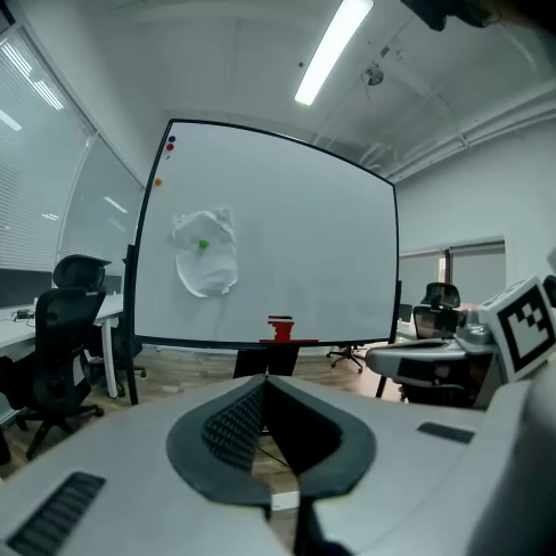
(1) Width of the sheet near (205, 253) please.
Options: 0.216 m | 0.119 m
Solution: 0.216 m
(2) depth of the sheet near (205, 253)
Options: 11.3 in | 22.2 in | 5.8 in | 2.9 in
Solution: 22.2 in
